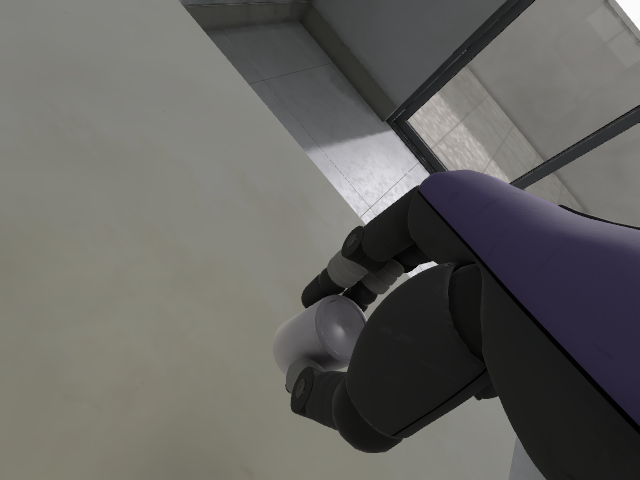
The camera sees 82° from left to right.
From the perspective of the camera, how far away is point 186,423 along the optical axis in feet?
0.903

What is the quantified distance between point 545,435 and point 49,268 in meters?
0.316

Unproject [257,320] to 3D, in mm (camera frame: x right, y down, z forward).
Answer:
(-59, 75, 346)

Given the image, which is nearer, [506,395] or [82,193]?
[506,395]

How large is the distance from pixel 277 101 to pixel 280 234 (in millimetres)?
1510

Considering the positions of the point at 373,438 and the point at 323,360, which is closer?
the point at 373,438

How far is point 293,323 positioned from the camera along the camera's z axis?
17.0 centimetres

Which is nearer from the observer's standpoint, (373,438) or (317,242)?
(373,438)

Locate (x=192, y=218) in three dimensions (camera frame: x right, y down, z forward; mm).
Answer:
(-123, -21, 356)

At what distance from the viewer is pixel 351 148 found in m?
1.936

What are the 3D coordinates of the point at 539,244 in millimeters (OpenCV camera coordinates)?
(40, 1, 68)

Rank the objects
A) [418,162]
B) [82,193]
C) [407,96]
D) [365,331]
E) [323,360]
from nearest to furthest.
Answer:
[365,331]
[323,360]
[82,193]
[407,96]
[418,162]

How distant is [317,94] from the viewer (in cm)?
198.6

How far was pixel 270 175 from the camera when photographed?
442mm

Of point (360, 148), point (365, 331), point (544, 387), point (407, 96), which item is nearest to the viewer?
point (544, 387)

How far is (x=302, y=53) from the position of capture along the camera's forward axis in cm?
209.1

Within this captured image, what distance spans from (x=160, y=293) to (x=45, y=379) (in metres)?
0.093

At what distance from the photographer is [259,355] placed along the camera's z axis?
332 mm

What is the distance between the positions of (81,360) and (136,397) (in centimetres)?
4.6

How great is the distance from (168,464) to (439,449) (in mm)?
282

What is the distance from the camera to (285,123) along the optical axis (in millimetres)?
1719

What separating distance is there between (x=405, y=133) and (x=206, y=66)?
2.034 meters

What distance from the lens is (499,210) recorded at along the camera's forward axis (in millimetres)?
85
